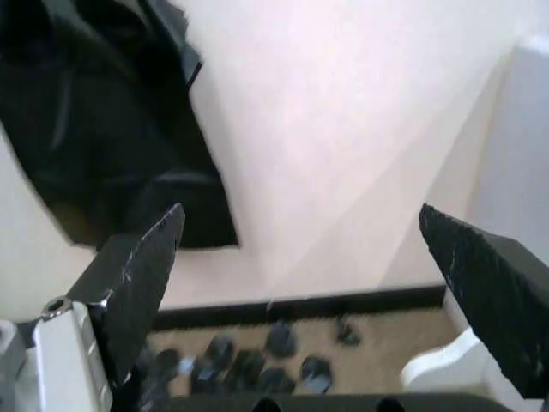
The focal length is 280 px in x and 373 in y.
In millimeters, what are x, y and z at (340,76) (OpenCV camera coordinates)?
(102, -145, 413)

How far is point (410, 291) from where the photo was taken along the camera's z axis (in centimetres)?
57.9

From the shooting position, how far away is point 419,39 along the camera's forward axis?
38.9 cm

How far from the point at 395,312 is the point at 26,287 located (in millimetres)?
804

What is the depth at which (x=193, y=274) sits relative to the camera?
0.58m

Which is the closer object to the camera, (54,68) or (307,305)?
(54,68)

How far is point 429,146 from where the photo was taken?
0.45 metres

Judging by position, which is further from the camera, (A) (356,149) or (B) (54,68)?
(A) (356,149)

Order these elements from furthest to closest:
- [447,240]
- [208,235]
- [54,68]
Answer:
[208,235], [54,68], [447,240]

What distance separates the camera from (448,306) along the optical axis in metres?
0.57

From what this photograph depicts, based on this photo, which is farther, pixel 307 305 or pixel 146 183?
pixel 307 305

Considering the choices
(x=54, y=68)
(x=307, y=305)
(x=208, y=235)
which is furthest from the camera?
(x=307, y=305)

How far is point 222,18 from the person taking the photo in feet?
1.26

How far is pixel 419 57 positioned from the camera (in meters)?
0.40

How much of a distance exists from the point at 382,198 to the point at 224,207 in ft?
0.91

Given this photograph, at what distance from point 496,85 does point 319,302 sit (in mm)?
417

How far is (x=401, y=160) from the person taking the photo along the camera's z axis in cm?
46.4

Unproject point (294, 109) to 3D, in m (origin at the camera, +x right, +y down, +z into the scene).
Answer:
(0.037, -0.114, 0.434)

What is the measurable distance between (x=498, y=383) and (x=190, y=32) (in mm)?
632

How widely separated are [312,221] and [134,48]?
347 millimetres

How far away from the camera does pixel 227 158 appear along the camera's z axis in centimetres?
47.1

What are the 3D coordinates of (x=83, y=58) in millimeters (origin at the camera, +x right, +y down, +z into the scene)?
(-233, -138, 344)

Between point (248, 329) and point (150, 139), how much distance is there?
1.225 ft
